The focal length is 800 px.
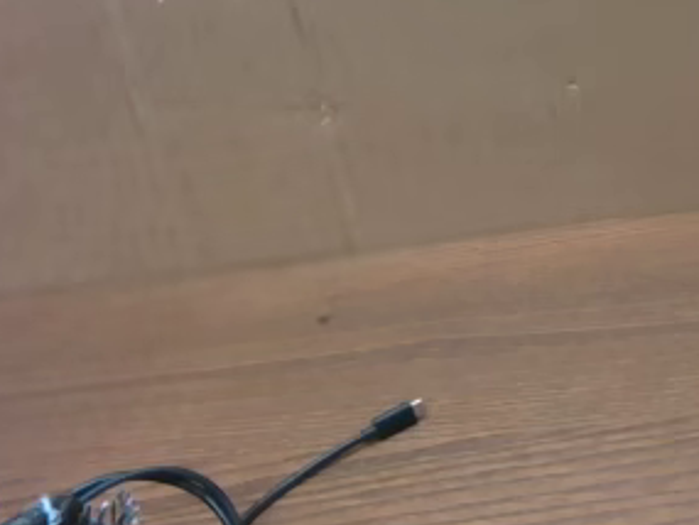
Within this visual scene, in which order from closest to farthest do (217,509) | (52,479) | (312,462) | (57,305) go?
1. (217,509)
2. (312,462)
3. (52,479)
4. (57,305)

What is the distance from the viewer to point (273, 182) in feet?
2.156

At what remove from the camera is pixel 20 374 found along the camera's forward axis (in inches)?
24.05

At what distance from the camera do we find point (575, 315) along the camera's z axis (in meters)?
0.484

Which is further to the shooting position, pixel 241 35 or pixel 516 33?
pixel 241 35

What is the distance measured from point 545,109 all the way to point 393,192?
137 millimetres

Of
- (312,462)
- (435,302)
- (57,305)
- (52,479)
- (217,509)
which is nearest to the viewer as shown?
(217,509)

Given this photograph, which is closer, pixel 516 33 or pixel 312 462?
pixel 312 462

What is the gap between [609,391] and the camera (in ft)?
1.333

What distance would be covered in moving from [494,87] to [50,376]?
1.214ft

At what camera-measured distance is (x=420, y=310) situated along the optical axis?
54.4 cm

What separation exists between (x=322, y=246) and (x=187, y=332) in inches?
5.14

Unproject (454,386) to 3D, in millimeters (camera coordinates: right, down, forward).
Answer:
(61, 70, 451)

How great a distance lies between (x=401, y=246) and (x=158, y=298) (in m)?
0.196

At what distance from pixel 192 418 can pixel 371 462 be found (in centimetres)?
13.4

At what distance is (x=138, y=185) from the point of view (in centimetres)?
68.8

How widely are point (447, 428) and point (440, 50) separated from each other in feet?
0.953

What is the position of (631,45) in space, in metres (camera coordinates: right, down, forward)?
(0.201, -0.156, 0.540)

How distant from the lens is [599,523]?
32.9 centimetres

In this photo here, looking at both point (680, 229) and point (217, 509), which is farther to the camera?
point (680, 229)

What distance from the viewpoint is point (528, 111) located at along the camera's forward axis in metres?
0.580

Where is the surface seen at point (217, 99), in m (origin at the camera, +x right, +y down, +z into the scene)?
(-0.096, -0.125, 0.639)

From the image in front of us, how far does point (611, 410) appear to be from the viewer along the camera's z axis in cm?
39.3
